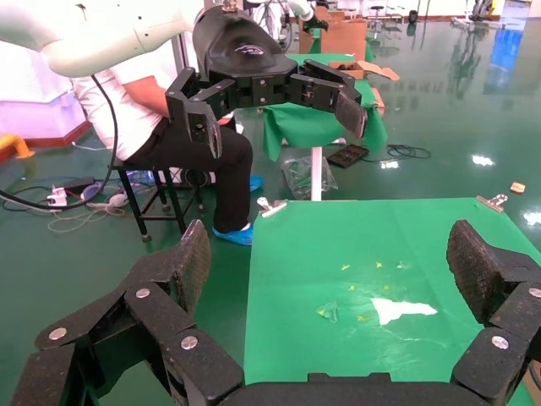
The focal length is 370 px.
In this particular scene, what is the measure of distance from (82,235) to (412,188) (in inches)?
78.41

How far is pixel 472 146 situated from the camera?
2773 millimetres

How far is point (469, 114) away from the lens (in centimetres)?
327.0

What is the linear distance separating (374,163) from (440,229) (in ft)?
6.336

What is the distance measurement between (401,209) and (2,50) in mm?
2837

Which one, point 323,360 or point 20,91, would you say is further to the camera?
point 20,91

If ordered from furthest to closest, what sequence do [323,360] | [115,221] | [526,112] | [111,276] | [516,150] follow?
[526,112]
[516,150]
[115,221]
[111,276]
[323,360]

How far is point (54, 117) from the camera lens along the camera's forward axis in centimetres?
281.1

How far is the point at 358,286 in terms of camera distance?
67.0 centimetres

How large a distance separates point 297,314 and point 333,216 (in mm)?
294

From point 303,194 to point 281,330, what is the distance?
171.1 cm

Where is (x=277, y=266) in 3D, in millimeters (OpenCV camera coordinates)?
(16, 125, 731)

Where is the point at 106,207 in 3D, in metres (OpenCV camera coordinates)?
(-0.965, 0.029, 2.278)

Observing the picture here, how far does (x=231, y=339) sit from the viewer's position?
152.1 centimetres

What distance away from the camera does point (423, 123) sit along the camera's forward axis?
3.169 meters

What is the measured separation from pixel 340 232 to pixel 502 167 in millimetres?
2310

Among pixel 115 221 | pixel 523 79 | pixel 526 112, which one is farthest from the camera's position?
pixel 523 79

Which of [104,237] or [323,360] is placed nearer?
[323,360]

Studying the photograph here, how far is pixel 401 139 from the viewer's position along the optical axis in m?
2.929

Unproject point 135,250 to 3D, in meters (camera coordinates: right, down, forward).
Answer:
(-0.691, 0.248, 1.969)

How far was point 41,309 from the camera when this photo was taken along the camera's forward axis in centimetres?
167.7

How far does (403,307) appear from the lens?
618 millimetres

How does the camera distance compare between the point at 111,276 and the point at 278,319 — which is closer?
the point at 278,319
